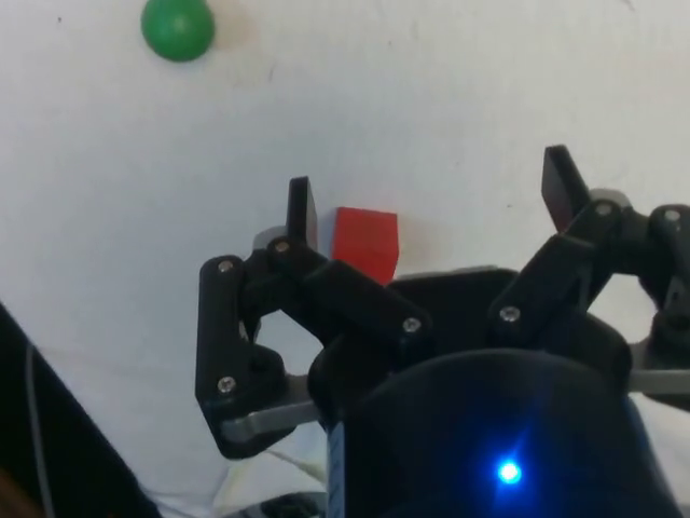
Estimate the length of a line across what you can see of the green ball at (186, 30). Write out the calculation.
True size ≈ 4.1 cm
Edge pixels: (142, 30), (214, 30)
Size in pixels = 214 − 142 = 72 px
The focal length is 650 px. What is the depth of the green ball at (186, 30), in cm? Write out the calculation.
Depth = focal length × true size ÷ size in pixels = 650 × 4.1 ÷ 72 = 37.0 cm
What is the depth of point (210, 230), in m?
0.536
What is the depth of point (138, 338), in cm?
62.6
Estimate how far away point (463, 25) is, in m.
0.420
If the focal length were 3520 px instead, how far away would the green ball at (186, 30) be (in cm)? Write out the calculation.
Depth = focal length × true size ÷ size in pixels = 3520 × 4.1 ÷ 72 = 200.4 cm
